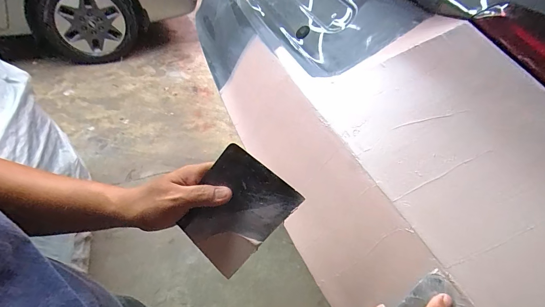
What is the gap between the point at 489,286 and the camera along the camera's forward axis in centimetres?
31.7

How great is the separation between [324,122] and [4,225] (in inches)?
15.46

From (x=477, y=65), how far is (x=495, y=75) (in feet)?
0.07

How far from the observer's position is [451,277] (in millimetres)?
330

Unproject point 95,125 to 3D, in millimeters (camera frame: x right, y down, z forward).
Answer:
(-1347, -215, 2295)

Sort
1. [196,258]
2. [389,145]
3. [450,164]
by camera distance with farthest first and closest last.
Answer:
[196,258] → [389,145] → [450,164]

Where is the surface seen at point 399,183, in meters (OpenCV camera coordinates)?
(0.161, 0.038, 0.382)

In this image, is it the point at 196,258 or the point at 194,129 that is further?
the point at 194,129

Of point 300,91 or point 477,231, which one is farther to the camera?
point 300,91

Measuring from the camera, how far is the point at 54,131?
4.265 feet

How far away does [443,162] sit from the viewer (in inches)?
14.44

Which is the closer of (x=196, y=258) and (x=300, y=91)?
(x=300, y=91)

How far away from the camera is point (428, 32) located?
41.4 centimetres

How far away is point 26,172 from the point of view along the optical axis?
0.37 meters

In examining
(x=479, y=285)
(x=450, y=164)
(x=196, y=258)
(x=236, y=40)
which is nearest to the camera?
(x=479, y=285)

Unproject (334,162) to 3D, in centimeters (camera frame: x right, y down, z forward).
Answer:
(9.2, 1.3, 44.4)

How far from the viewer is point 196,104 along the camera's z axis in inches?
105.23

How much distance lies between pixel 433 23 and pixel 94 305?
556 millimetres

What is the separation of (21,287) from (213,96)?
2.68m

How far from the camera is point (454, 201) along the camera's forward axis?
0.35m

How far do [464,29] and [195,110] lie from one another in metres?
2.42

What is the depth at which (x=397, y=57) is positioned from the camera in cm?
43.5

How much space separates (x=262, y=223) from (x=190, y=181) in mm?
92
